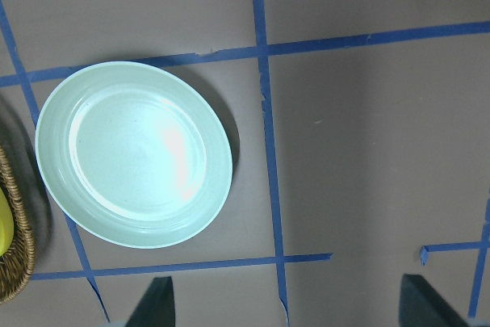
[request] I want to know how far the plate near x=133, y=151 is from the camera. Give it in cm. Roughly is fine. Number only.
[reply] 39
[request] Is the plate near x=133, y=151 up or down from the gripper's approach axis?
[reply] up
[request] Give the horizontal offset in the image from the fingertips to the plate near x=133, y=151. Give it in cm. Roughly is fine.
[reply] 15 left
